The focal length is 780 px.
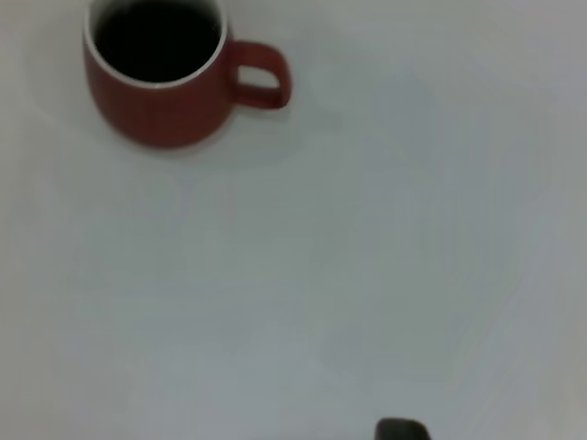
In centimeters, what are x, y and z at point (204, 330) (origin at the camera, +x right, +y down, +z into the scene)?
(-5.6, 7.0, 49.0)

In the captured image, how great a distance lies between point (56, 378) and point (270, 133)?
0.697ft

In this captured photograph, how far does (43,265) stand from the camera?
0.492 m

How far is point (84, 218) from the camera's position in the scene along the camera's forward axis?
1.658 ft

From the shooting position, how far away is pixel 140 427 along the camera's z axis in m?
0.467

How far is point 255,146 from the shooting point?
0.535 metres

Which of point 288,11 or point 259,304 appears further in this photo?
point 288,11

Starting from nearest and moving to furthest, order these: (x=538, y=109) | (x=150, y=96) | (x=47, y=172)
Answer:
(x=150, y=96) → (x=47, y=172) → (x=538, y=109)

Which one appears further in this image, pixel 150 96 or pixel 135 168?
pixel 135 168

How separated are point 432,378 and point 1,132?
0.322 metres

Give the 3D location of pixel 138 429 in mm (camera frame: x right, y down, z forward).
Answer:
(-93, 126, 466)

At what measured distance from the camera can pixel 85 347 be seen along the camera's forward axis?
0.478 m

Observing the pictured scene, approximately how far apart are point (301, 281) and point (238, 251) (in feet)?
0.149

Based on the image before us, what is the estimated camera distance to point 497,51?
582 mm

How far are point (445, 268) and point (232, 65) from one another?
0.626 feet

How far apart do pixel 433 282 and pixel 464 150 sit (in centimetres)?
9.9

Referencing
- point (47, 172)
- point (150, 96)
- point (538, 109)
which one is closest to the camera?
point (150, 96)

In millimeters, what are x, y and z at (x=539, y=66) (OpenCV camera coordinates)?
(177, -110, 581)

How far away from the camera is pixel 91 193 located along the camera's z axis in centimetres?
51.1

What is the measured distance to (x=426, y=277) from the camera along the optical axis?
51.9cm

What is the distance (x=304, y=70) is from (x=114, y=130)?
138mm

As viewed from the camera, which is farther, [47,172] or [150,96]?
[47,172]

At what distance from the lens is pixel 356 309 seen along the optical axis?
506 mm
